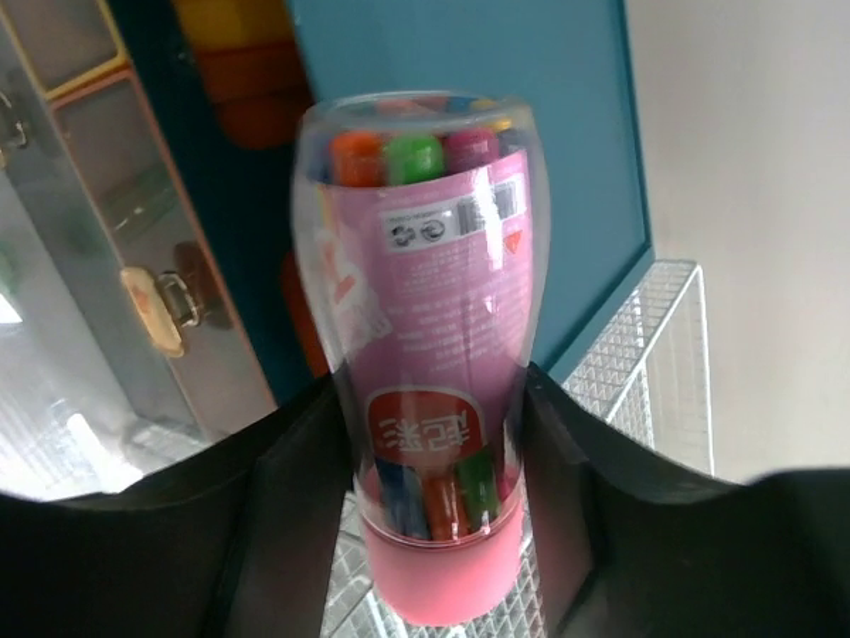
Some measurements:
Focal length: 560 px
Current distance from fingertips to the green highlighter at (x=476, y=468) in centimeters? 3.3 cm.
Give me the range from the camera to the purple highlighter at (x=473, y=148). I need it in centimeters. 9.9 cm.
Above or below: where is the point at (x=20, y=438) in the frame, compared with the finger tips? Below.
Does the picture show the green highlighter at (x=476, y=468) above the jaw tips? No.
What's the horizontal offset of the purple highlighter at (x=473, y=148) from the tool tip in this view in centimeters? 0.8 cm to the right.
